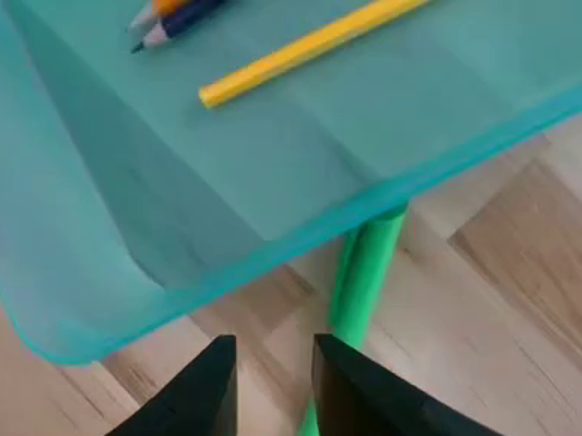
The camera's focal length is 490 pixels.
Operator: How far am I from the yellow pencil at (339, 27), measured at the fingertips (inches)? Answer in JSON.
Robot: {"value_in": 4.5}
